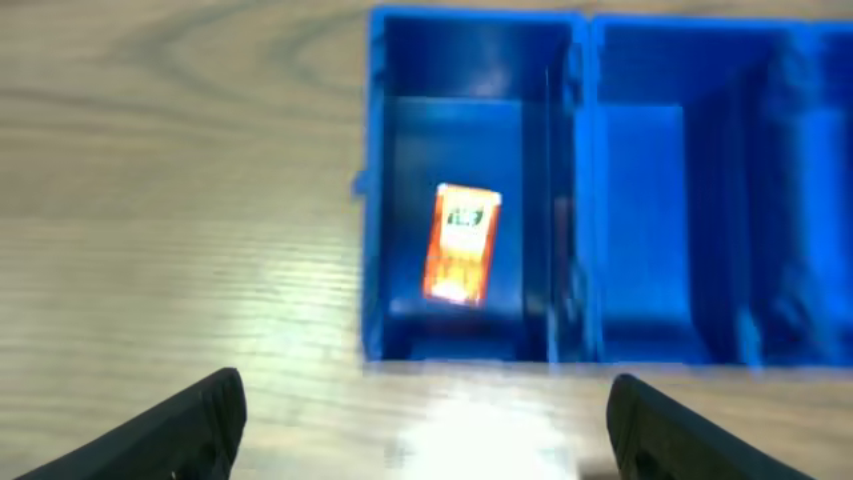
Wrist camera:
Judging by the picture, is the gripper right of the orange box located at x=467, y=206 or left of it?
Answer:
Left
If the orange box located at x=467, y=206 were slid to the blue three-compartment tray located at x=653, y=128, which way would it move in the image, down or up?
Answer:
Up
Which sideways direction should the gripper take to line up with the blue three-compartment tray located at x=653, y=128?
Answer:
Right
